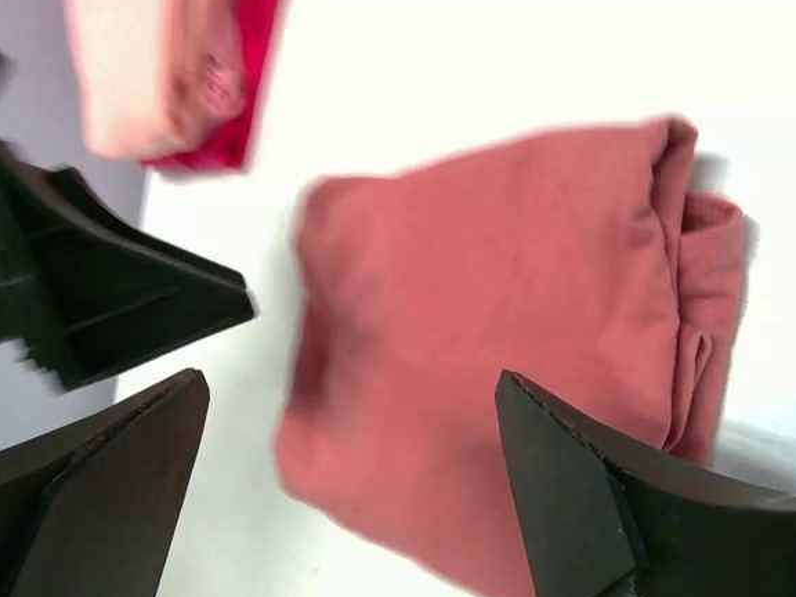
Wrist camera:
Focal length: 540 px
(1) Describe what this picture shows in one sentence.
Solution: A robot's dark gripper is over a folded reddish-pink cloth on a white surface, with more folded fabric in the upper left.
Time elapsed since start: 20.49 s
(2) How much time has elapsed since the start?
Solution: 20.49 s
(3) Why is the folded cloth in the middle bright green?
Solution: It isn't green; it's reddish-pink.
(4) Is the spot at <152, 68> right of the gripper or left of it?
Solution: left
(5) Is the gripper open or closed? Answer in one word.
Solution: Open
